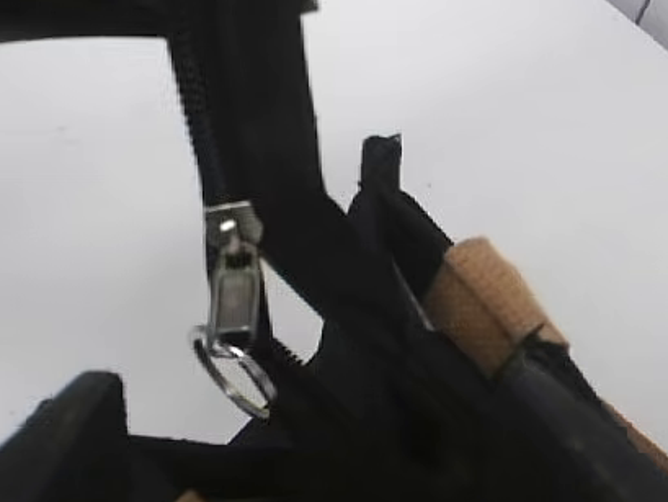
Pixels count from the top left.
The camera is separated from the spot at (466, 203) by 17.3 in.
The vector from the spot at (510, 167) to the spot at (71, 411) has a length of 15.1 in.
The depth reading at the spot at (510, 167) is 17.9 in.
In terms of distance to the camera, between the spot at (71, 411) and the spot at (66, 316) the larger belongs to the spot at (66, 316).
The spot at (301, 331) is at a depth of 15.3 in.
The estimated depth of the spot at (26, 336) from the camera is 14.8 in.
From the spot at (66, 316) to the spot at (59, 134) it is 4.5 in.
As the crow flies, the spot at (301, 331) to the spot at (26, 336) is 5.1 in.
